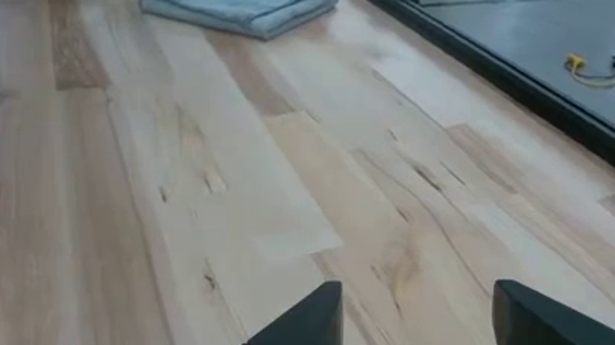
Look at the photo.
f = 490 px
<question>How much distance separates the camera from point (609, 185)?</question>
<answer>32.2 centimeters.</answer>
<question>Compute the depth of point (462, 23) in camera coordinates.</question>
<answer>313.1 centimeters.</answer>
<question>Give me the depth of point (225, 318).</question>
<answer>22.9 centimeters.</answer>
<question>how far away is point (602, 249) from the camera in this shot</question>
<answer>26.8 centimeters.</answer>
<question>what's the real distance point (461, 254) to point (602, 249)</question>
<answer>9.0 centimeters.</answer>
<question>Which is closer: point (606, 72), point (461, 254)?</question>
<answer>Point (461, 254).</answer>
